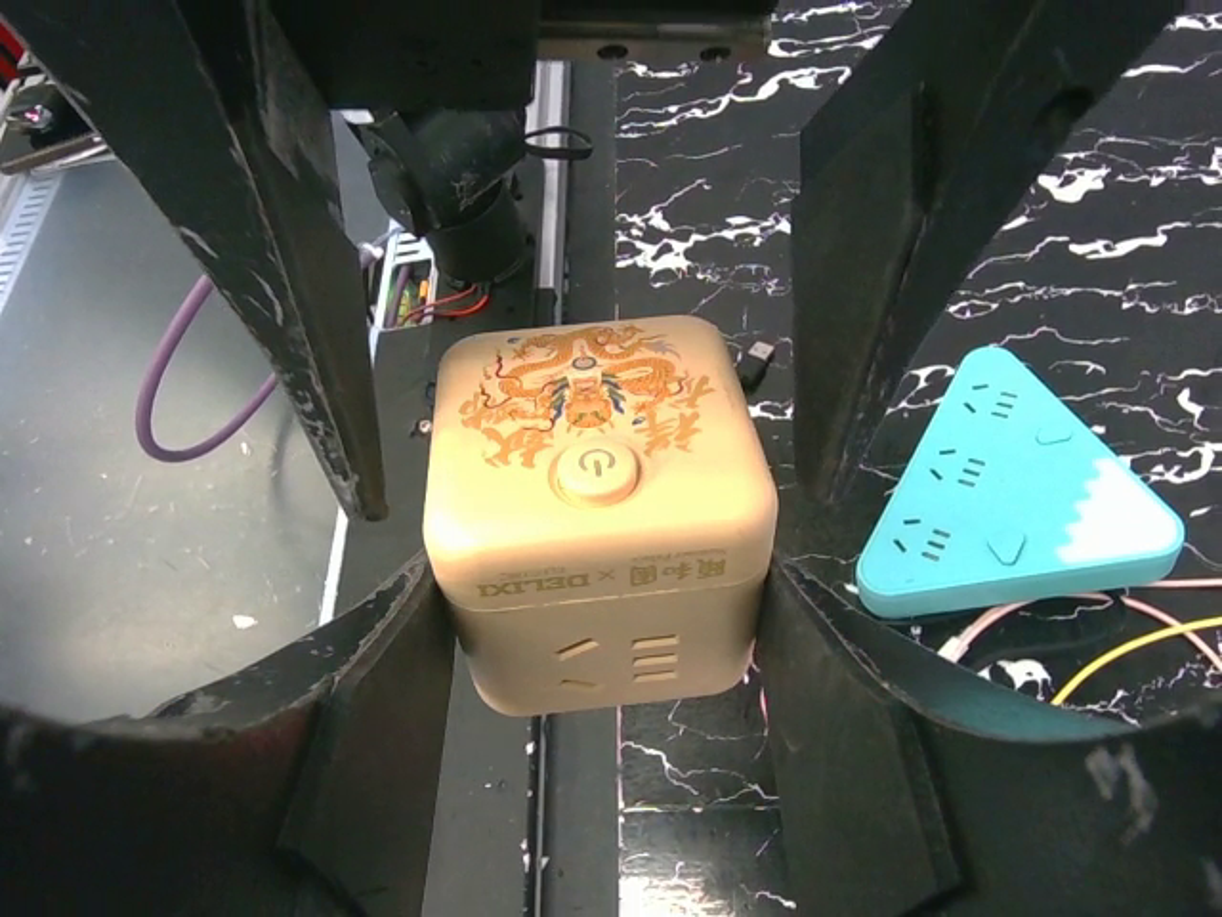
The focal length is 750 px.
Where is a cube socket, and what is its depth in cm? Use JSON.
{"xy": [602, 495], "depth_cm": 11.4}
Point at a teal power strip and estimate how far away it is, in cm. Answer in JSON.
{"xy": [1014, 507], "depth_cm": 34.0}
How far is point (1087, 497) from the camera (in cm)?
33.1
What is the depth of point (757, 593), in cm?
12.8
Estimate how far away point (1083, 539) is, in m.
0.322
